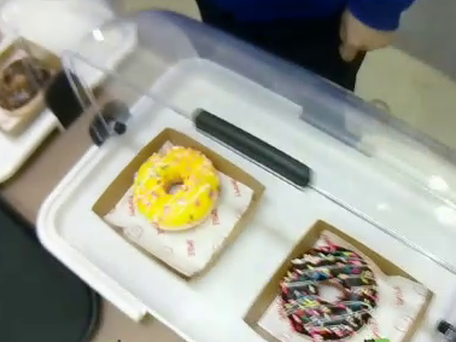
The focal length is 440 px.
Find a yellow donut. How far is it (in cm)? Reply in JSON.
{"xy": [177, 180], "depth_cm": 45.8}
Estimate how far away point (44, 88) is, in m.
0.468
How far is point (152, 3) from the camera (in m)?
1.908
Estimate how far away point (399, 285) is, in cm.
42.3
